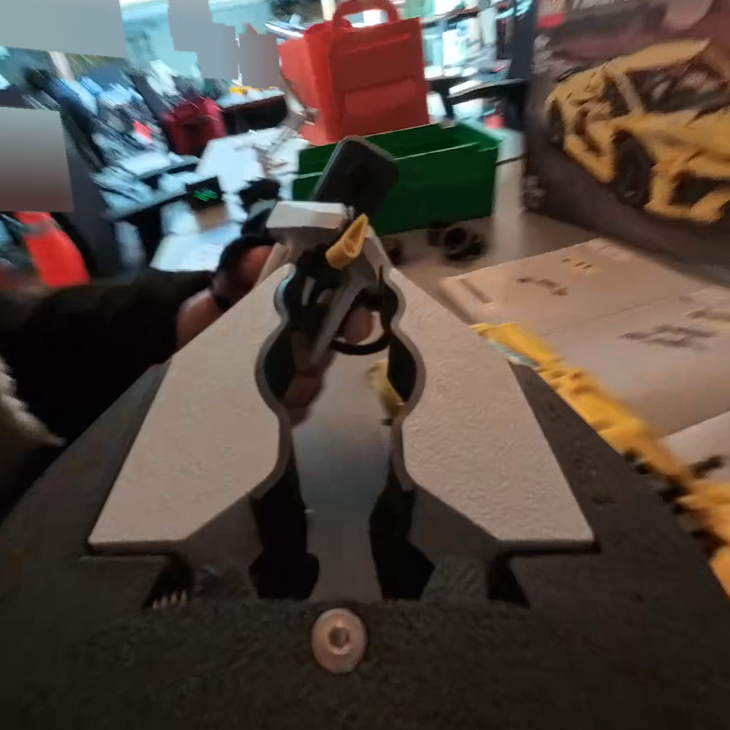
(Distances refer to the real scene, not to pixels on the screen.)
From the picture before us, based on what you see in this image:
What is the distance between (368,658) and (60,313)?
341 millimetres

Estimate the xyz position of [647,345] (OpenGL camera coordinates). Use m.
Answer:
(0.202, 0.017, -0.343)

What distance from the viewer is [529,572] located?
0.208 feet

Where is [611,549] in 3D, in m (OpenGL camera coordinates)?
(0.033, -0.024, -0.066)

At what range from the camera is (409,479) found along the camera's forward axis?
7.4cm

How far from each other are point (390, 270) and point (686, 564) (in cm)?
8.7

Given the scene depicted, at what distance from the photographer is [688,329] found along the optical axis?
1.145ft

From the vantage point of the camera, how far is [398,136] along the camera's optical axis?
2.425ft

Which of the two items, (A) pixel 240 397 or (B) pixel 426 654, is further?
(A) pixel 240 397

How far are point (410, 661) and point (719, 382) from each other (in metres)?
0.326

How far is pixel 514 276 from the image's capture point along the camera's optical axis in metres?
0.474

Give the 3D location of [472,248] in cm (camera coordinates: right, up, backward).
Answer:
(12.3, 13.9, -53.3)

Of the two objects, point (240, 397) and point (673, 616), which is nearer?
point (673, 616)

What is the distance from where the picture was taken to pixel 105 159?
3.703m

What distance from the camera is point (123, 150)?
4.341m

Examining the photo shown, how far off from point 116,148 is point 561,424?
16.867ft

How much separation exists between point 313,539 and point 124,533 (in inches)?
8.62

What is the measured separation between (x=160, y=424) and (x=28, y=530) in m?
0.023

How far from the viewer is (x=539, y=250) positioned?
1.725 ft

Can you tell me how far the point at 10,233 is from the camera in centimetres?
311.0

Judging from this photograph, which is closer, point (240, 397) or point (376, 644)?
point (376, 644)
